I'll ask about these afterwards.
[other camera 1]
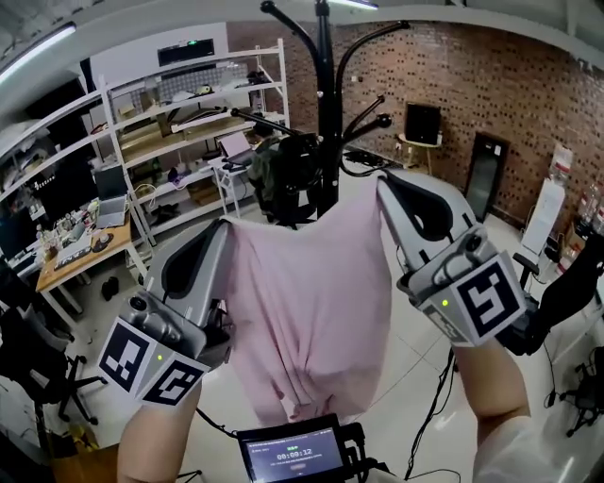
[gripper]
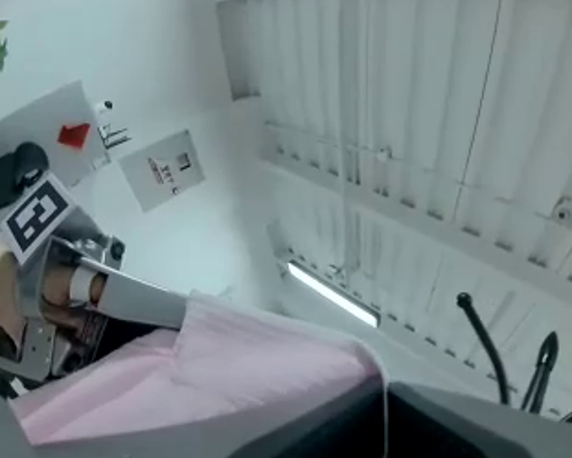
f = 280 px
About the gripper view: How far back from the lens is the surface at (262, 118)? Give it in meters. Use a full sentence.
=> The surface at (262, 118) lies at roughly 2.66 metres from the camera.
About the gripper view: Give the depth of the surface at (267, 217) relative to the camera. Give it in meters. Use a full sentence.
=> The estimated depth of the surface at (267, 217) from the camera is 3.44 metres.
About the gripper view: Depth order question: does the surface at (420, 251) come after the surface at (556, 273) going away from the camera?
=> yep
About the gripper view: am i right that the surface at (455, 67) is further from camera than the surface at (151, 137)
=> nope
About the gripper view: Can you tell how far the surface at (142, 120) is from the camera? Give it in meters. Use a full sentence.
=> The surface at (142, 120) sits 2.17 metres from the camera.
